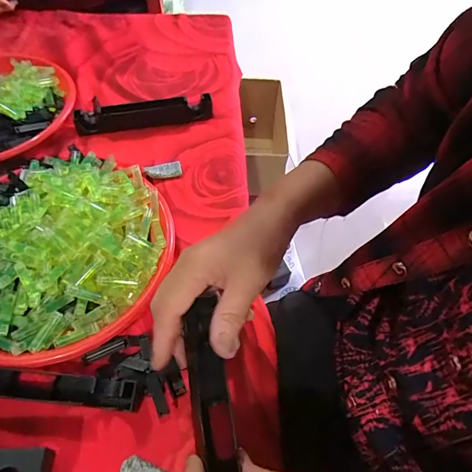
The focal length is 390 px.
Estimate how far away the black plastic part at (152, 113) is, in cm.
55.7
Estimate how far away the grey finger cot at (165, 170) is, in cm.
51.0
